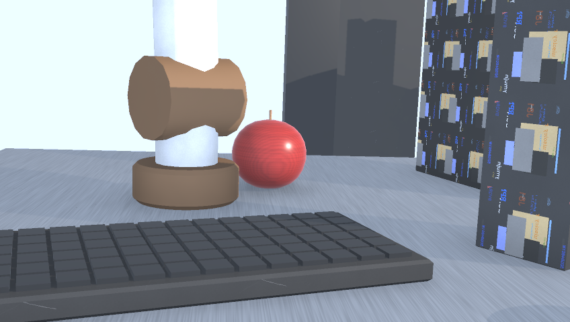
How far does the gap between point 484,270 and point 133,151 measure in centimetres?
58.0

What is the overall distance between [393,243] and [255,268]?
0.334ft

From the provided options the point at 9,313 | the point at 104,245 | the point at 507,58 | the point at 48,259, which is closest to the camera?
the point at 9,313

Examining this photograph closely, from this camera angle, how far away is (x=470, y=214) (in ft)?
1.914

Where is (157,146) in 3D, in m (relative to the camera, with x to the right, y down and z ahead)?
(-0.114, -0.013, 0.580)

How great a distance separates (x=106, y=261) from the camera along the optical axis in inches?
14.11

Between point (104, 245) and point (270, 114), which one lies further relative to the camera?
point (270, 114)

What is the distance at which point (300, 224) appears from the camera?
457 millimetres

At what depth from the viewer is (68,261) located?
356 mm

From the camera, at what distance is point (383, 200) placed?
0.631 metres

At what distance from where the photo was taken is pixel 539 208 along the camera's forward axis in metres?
0.437

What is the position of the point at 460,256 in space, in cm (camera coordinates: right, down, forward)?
(12.2, 6.7, 45.2)

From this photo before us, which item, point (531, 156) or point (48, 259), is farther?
point (531, 156)

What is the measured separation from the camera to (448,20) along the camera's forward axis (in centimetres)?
74.6

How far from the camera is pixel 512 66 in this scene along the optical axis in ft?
1.462

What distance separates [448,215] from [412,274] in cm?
20.1

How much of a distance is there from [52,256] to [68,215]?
0.160m

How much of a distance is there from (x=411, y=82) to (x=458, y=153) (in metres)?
2.041

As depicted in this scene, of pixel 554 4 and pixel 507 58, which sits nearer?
pixel 554 4

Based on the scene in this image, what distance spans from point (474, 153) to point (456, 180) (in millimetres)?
44

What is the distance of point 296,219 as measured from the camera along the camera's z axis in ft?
1.575

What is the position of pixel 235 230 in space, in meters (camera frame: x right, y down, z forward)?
(-0.033, 0.047, 0.436)

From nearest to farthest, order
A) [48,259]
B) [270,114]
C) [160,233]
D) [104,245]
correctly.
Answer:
1. [48,259]
2. [104,245]
3. [160,233]
4. [270,114]
